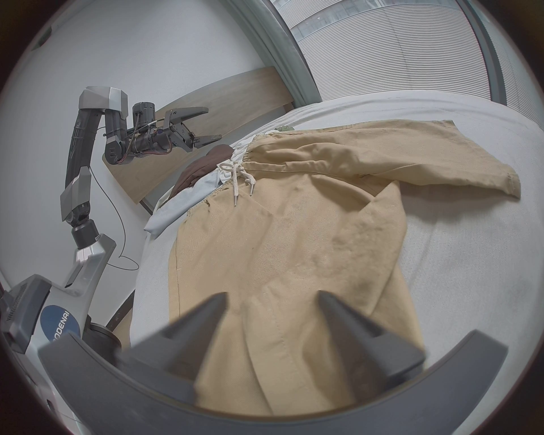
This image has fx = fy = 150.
1. How much extra depth does the surface at (363, 135) have over the surface at (160, 321)?
6.3 cm
2. How much extra depth does the surface at (242, 204) have over the surface at (288, 254)?
11.3 cm
3. How much extra depth does the surface at (348, 217) have over the surface at (356, 275)?
4.3 cm
4. I'm wondering how far the surface at (348, 217) is from the surface at (356, 275).
5.9 cm
5. Give an estimate of the distance between the surface at (363, 135) and the surface at (241, 275).
26.4 cm
6. Tell me the distance between the surface at (288, 254) and the surface at (160, 321).
18.0 cm
